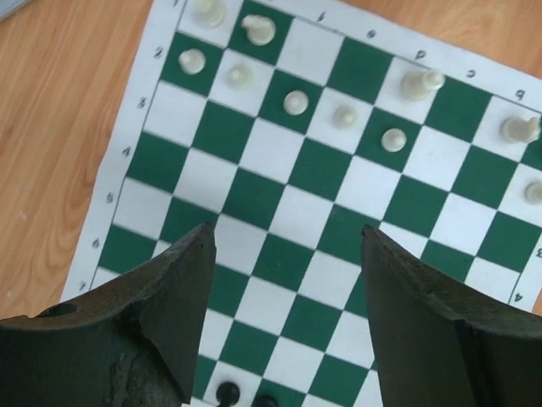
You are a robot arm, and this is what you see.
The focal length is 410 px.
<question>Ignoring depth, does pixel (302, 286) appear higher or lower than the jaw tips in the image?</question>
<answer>lower</answer>
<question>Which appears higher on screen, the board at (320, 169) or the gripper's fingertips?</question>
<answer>the board at (320, 169)</answer>
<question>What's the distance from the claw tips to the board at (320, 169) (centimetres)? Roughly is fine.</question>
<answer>15 cm</answer>
